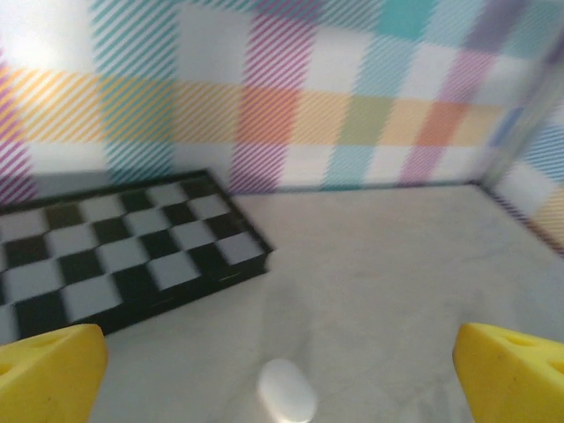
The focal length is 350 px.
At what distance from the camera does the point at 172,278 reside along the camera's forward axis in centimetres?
35.3

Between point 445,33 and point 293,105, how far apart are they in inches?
10.21

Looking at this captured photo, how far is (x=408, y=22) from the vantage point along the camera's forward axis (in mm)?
489

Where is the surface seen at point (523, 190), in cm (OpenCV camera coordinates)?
(53.0, -4.7, 73.5)

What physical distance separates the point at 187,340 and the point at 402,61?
1.612ft

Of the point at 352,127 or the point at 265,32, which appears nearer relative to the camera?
the point at 265,32

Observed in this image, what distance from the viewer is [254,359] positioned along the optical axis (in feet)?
1.139

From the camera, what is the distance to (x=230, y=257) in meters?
0.391

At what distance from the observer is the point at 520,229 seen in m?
0.654

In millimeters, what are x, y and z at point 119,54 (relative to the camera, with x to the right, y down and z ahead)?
(-180, -181, 392)

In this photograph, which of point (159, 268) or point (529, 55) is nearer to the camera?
point (159, 268)

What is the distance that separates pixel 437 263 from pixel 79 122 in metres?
0.532

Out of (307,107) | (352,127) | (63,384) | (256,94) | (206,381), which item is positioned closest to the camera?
(63,384)

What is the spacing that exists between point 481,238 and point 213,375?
512 mm

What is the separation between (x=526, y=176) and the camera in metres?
0.727

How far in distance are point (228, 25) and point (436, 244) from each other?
0.447 metres

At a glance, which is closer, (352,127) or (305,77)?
(305,77)

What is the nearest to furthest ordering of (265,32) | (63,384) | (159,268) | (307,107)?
(63,384), (159,268), (265,32), (307,107)

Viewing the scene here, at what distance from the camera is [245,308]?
15.42 inches

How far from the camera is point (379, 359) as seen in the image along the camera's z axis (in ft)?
1.234

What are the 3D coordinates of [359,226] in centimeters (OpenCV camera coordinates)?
(13.3, 2.3, 55.5)

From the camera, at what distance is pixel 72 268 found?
336 millimetres

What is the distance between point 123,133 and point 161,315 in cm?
24.2
